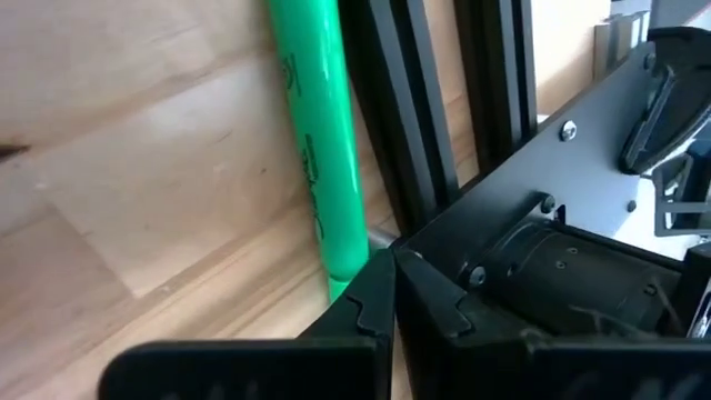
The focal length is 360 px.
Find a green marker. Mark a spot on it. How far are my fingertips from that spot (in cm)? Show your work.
Where the fingertips would meet: at (397, 261), depth ~ 10.9 cm
Green marker: at (304, 18), depth ~ 9.2 cm
Forward = object depth - fingertip depth = 9.2 - 10.9 = -1.7 cm
Right of the fingertips ~ -2.5 cm
Down from the fingertips ~ -6.5 cm
Total distance = sqrt(forward**2 + right**2 + down**2) = sqrt((-1.7)**2 + (-2.5)**2 + (-6.5)**2) = 7.2 cm
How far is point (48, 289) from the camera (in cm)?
8.7
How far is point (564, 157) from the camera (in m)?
0.18
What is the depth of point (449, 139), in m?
0.14
